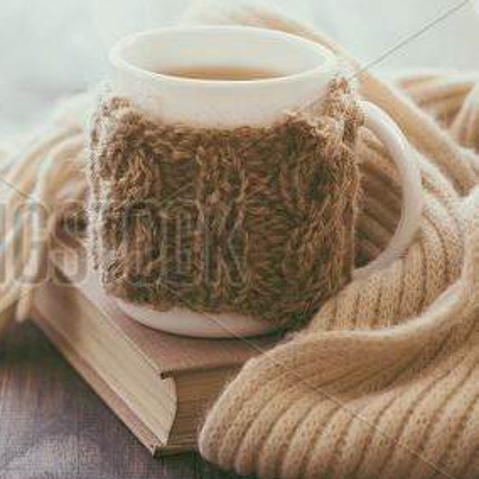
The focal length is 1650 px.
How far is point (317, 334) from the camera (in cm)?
58.7
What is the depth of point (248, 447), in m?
0.577
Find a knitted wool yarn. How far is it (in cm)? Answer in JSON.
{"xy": [226, 208], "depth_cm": 58.2}
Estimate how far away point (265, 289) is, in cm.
59.8
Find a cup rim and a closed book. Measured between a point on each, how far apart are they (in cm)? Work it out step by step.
Cup rim: at (218, 83), depth: about 57.4 cm
Closed book: at (135, 356), depth: about 62.1 cm
Offset in the image plane: about 10.2 cm
Depth offset = 62.1 - 57.4 = 4.7 cm
Distance = sqrt(offset in the image plane^2 + depth offset^2) = sqrt(10.2^2 + 4.7^2) = 11.2 cm
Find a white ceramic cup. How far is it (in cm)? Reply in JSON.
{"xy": [245, 110], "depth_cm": 57.7}
